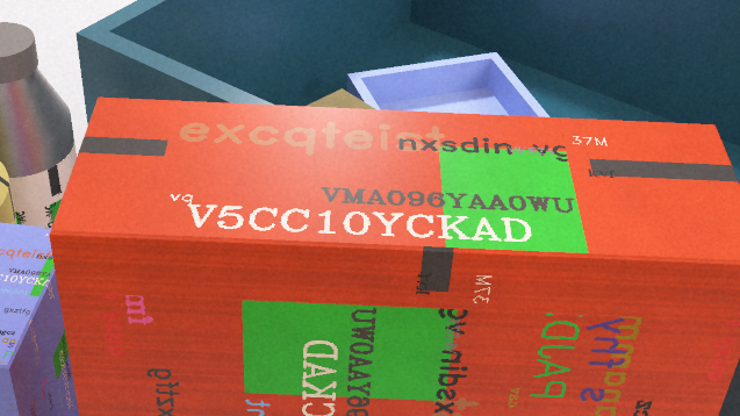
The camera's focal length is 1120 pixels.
Query: What's the as-the-crow-flies distance from the point at (214, 73) to the point at (713, 63)? I need it in centimeters.
Result: 29.5
Query: How far does the camera sit from the point at (336, 403)? I need it in centimeters.
Result: 30.2
Query: Tell me the distance between the point at (634, 399) and the point at (561, 310). I need it in centimeters.
Result: 4.0
Query: Is the point at (561, 310) more than 21 cm from where the picture was taken? (Y/N)
Result: Y
Query: In this image, which is closer: the point at (738, 50) or the point at (192, 94)?
Result: point at (192, 94)
Query: camera to the point at (214, 73) distance pls
I need it in centimeters.
Result: 61.2
